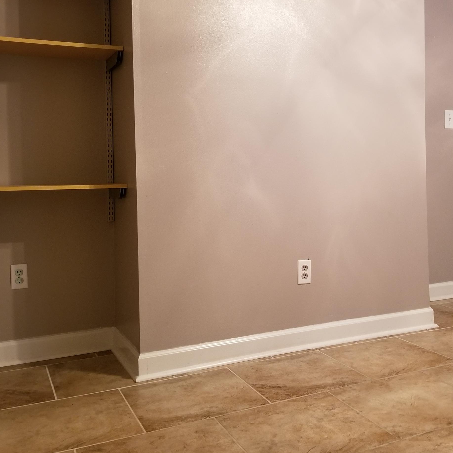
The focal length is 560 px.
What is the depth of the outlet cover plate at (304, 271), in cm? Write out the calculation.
Edges: (304, 259), (304, 284)
Real size ≈ 11.9 cm
Size in the image = 284 − 259 = 25 px
Distance = focal length × real size ÷ size in the image = 560 × 11.9 ÷ 25 = 266.6 cm
